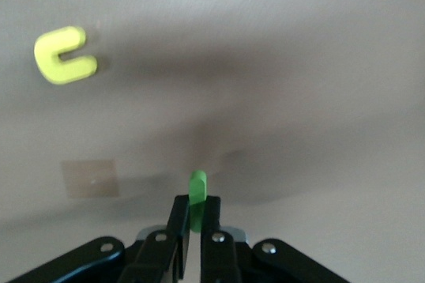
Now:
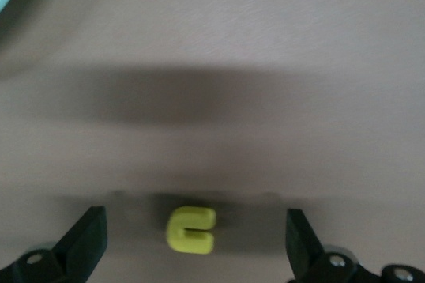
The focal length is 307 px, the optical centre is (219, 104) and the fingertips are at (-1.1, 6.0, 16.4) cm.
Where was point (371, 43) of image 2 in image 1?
out of view
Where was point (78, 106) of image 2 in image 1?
out of view
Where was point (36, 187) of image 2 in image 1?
out of view
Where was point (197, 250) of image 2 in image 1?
[78, 75]
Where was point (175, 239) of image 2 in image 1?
[50, 69]
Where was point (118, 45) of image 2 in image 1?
out of view
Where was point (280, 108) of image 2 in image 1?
out of view
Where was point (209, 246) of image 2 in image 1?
[91, 66]
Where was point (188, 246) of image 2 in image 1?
[66, 72]
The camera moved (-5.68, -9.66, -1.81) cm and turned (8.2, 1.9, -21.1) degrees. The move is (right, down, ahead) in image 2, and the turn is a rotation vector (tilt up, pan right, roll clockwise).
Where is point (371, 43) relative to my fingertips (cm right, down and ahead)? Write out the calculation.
Same point in image 1: out of view, so can't triangulate
Estimated depth: about 15.7 cm
Right of the camera = (x - centre x) * depth / focal length = (371 - 219) * 15.7 / 307 = 7.8 cm
Down from the camera = (y - centre y) * depth / focal length = (43 - 104) * 15.7 / 307 = -3.1 cm
From the fingertips = (right, down, depth) - fingertips = (7.8, -3.1, 15.7) - (-1.1, 6.0, 16.4) = (8.9, -9.1, -0.7) cm
Between the fingers? no
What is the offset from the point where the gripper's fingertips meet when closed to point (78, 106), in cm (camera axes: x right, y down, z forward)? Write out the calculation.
Same point in image 1: out of view, so can't triangulate
Estimated depth: about 16.3 cm
Right of the camera = (x - centre x) * depth / focal length = (78 - 219) * 16.3 / 307 = -7.5 cm
Down from the camera = (y - centre y) * depth / focal length = (106 - 104) * 16.3 / 307 = 0.1 cm
From the fingertips = (right, down, depth) - fingertips = (-7.5, 0.1, 16.3) - (-1.1, 6.0, 16.4) = (-6.4, -5.9, -0.1) cm
Between the fingers? no
